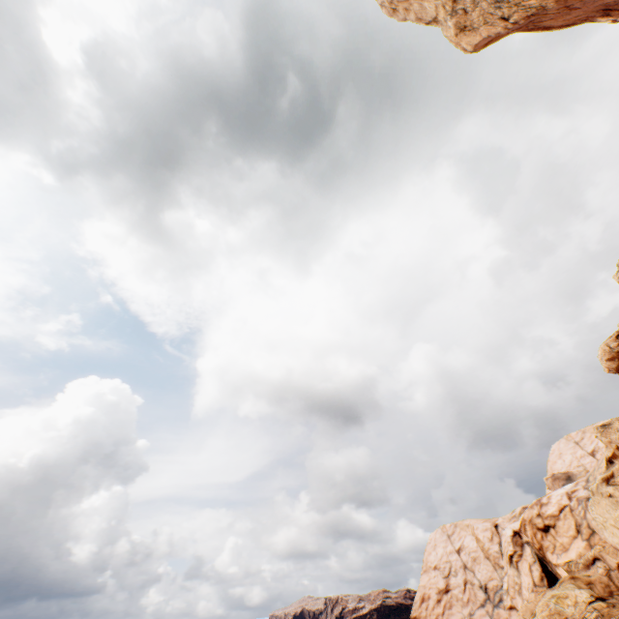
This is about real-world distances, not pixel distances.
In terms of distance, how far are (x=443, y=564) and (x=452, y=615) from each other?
9.65 m

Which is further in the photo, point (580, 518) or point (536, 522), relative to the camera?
point (536, 522)

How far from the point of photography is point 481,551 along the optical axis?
70.2 metres

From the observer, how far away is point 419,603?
73.1 metres

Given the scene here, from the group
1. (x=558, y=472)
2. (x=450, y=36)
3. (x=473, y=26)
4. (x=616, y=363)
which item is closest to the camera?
(x=473, y=26)

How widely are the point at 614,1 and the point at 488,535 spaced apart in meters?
90.4

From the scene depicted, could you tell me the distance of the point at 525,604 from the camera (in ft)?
133

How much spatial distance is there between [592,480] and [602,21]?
201ft

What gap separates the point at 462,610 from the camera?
220 ft

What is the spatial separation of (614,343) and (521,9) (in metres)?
27.0

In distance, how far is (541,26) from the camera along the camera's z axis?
15.3 metres

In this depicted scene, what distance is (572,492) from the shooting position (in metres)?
49.5

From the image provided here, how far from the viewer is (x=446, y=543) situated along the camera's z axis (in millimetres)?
79312

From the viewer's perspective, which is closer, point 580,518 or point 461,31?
point 461,31

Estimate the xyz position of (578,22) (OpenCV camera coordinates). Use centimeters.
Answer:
(1301, -1385, 1495)

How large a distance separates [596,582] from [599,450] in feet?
133

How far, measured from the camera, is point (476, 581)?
6856cm

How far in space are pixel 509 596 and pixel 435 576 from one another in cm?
2715

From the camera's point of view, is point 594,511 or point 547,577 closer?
point 594,511

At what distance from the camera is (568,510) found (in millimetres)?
47844

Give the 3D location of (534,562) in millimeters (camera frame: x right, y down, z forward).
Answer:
(37463, 42136, 51562)

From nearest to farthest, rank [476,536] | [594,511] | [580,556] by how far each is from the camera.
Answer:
[594,511]
[580,556]
[476,536]

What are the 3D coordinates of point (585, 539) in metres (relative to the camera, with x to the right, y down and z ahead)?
(39.12, 32.54, 43.84)
